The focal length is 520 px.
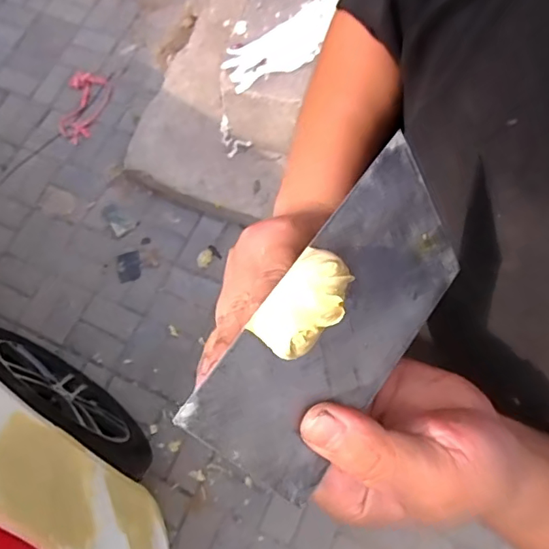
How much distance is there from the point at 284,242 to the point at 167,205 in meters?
1.50

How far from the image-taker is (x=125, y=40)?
80.98 inches

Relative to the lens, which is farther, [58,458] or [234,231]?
[234,231]

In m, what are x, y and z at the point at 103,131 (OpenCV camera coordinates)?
(-0.620, -0.520, 1.879)

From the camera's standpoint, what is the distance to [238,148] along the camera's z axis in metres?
1.66

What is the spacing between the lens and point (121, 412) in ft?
4.64

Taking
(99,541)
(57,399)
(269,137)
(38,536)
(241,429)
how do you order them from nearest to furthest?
(241,429), (38,536), (99,541), (57,399), (269,137)

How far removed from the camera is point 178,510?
1411 millimetres

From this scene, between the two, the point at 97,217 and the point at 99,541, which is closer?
the point at 99,541

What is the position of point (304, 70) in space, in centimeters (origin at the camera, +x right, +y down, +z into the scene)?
(8.4, -56.5, 143.3)

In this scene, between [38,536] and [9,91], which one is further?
[9,91]

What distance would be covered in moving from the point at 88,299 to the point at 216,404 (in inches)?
62.26

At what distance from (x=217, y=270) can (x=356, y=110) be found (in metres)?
1.25

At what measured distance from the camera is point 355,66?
41.1 cm

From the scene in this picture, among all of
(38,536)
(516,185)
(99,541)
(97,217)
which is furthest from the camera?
(97,217)

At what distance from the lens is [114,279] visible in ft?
5.54

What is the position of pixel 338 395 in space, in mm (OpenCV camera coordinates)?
(27, 50, 216)

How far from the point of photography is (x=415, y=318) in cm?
23.2

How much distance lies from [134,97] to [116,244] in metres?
0.60

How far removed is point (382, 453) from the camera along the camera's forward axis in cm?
19.9

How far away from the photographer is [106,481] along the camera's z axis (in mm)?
952

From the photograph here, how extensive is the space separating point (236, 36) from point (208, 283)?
28.90 inches

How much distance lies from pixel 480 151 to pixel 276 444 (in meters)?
0.19
